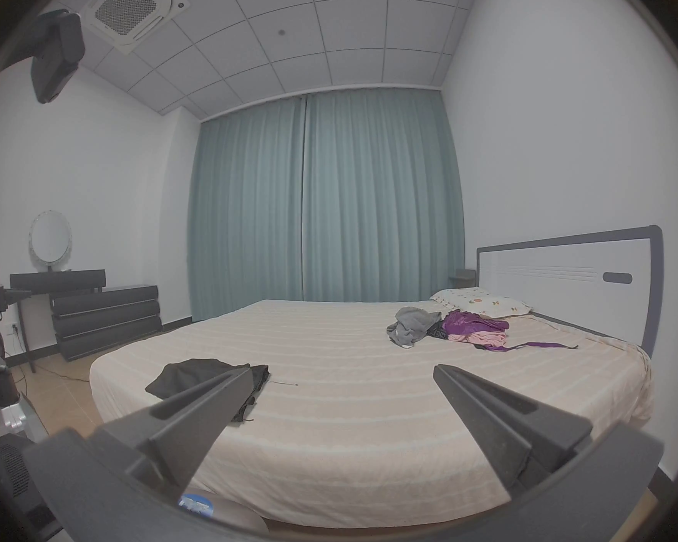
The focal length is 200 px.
Between the spot at pixel (324, 215) and the spot at pixel (312, 410), the lens is nearest to the spot at pixel (312, 410).
The actual distance between the spot at pixel (324, 215) and the spot at pixel (381, 417) is close to 1.9 m.
The z-distance from the camera to the spot at pixel (381, 417) is 0.4 m.
The range from the camera to the spot at pixel (154, 253) is 1.7 m.
The image puts the spot at pixel (275, 189) at a depth of 2.0 m.
